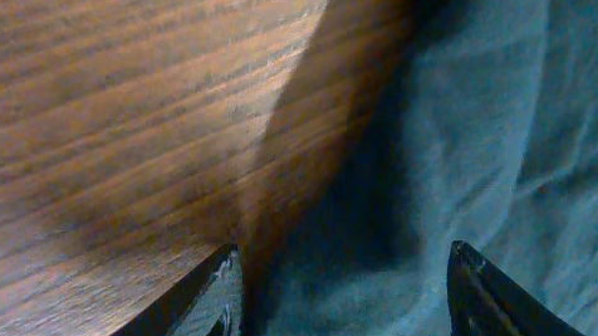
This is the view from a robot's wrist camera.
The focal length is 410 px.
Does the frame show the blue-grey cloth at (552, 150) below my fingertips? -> no
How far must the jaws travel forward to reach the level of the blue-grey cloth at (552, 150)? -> ~6.9 centimeters
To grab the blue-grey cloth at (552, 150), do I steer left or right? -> right
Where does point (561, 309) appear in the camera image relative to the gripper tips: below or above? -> below
